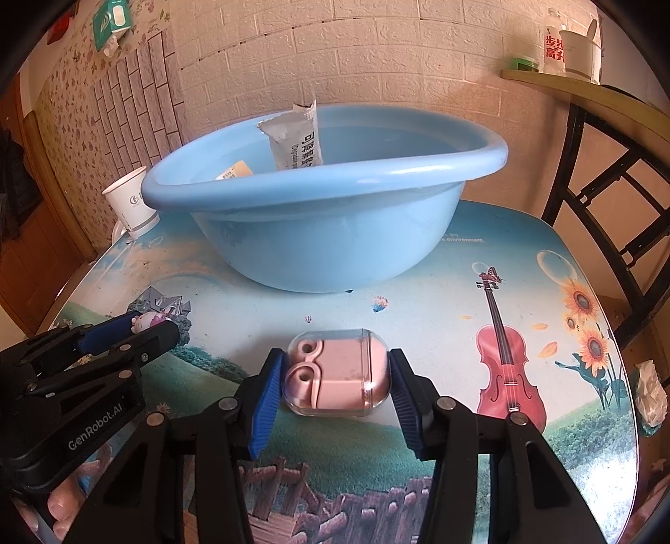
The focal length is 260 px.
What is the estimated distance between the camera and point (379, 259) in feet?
0.442

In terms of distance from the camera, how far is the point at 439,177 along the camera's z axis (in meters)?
0.074

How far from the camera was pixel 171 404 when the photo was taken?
11.7 centimetres

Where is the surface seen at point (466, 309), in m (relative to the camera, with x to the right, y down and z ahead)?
(0.085, 0.014, 0.150)

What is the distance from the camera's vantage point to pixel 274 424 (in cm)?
11.1

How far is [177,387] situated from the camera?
12.5 centimetres

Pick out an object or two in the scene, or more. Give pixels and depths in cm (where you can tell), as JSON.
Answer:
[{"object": "light-blue basin", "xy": [335, 184], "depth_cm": 7.0}, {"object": "grey-white sachet", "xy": [295, 137], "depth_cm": 11.8}, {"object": "clear shell", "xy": [339, 376]}]

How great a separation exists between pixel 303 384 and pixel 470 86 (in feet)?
2.219

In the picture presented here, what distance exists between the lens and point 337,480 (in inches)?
3.54

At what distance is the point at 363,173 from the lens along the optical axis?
70 mm

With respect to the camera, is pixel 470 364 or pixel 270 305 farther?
pixel 270 305

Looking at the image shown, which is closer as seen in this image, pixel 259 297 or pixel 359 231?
pixel 359 231

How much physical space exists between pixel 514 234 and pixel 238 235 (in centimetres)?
24.4

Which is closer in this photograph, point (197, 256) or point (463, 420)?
point (463, 420)

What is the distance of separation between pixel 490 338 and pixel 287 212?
13.3 centimetres

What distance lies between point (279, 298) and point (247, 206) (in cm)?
10.1

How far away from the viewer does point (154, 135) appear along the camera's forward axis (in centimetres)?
65.1

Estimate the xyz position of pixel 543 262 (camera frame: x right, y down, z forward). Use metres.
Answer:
(0.189, -0.023, 0.175)
